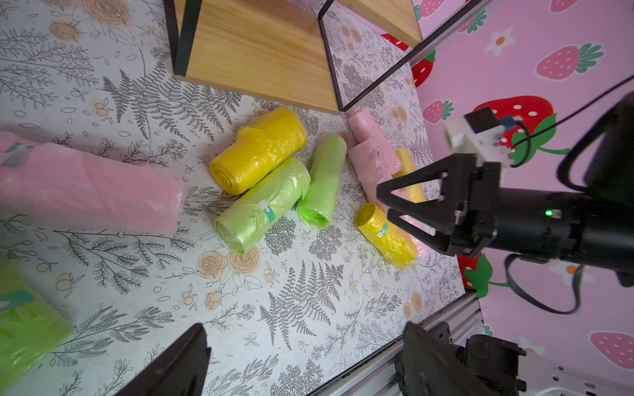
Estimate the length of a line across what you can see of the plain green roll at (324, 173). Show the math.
Actual size ≈ 15.4 cm
Edge pixels: (310, 227), (335, 134)
Size in the image = √((335 − 310)² + (227 − 134)²) = 96 px
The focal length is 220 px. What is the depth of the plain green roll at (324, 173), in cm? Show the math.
Distance = focal length × actual size / size in the image = 220 × 15.4 / 96 = 35.3 cm
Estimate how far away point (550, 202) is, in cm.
18.4
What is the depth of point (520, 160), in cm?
54.1
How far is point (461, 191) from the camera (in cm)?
18.8
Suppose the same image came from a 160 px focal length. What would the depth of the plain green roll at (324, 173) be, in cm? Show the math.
Distance = focal length × actual size / size in the image = 160 × 15.4 / 96 = 25.7 cm
